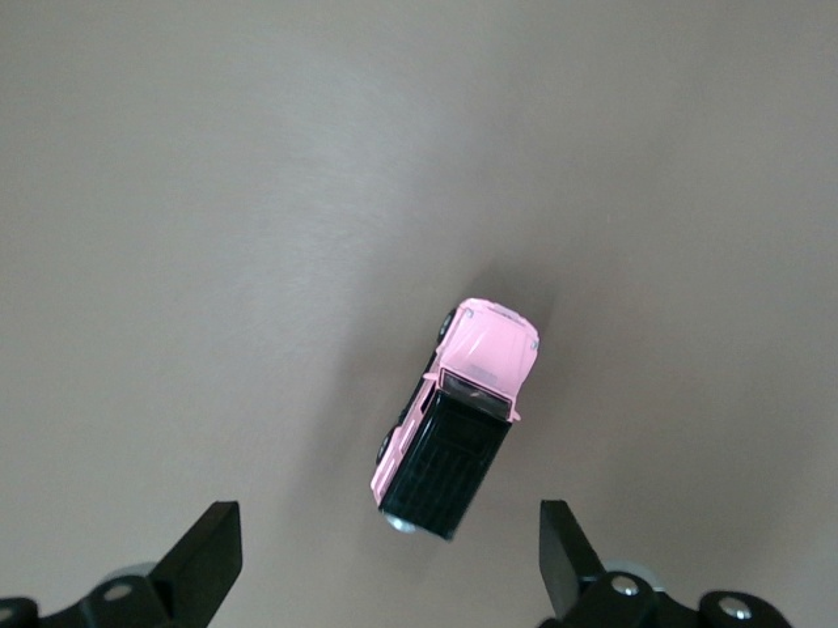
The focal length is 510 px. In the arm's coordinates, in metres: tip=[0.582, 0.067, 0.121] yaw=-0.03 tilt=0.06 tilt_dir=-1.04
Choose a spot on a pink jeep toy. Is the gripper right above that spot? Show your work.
Pink jeep toy: at (440, 448)
Going straight down, the gripper lands at: (398, 393)
Error right in the image: about 0.021 m
Error up in the image: about -0.015 m
Image right, in the arm's axes = (cos(yaw), sin(yaw)) = (cos(-0.03), sin(-0.03)) = (1.000, -0.030)
Image up, in the arm's axes = (-sin(yaw), cos(yaw)) = (0.030, 1.000)
Move = error right * image right + error up * image up = 0.021 * (1.000, -0.030) + (-0.015) * (0.030, 1.000) = (0.021, -0.016) m
Goal = tip + move = (0.582, 0.067) + (0.021, -0.016) = (0.603, 0.051) m
Length of the move = sqrt(0.021^2 + (-0.016)^2) = 0.026 m
Lined up (within 0.02 m)? 0.026 >= 0.02, so no
